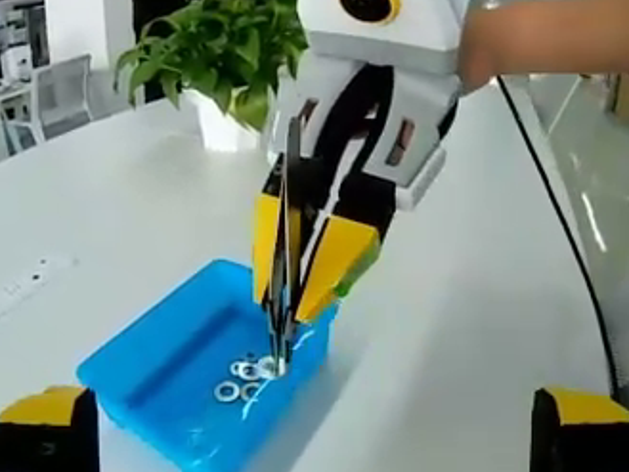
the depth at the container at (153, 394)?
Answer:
It's about 10.9 in away.
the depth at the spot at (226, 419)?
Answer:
It's about 10.4 in away.
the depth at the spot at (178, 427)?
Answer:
It's about 10.0 in away.
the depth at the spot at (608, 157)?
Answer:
It's about 120.0 in away.
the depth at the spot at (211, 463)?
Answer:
It's about 7.5 in away.
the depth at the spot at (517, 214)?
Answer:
It's about 20.7 in away.
